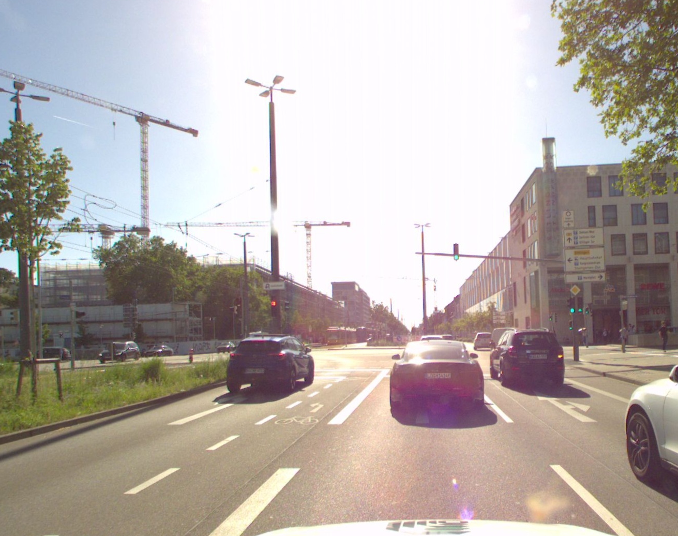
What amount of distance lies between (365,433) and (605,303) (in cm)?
6016

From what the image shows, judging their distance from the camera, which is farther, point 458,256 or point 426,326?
point 426,326

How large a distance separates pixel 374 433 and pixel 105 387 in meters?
7.16

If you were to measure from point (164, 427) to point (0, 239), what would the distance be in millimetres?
5634

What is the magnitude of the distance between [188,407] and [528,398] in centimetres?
784

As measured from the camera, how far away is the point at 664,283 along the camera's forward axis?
2116 inches

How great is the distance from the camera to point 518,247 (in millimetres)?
69665

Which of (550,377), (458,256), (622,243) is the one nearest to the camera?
(550,377)

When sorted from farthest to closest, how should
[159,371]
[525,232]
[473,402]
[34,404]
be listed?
1. [525,232]
2. [159,371]
3. [34,404]
4. [473,402]

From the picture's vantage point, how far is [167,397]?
12.7 meters

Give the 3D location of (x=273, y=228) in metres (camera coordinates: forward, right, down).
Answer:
(27.01, -3.07, -1.88)

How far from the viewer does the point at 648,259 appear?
5441cm

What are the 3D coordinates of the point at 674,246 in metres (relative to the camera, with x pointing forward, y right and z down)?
(53.98, 39.55, -2.77)

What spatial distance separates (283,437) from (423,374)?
9.39 feet

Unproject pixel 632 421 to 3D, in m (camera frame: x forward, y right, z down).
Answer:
(4.94, 3.26, 1.66)

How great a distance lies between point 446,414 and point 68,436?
6319 millimetres

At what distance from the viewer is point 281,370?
13.8 meters

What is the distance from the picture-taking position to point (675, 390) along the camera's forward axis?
4056mm

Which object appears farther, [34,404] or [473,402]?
[34,404]

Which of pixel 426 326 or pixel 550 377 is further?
pixel 426 326

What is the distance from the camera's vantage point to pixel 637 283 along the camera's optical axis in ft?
188

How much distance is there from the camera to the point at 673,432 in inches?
157

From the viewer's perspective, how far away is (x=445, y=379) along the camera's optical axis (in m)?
9.22
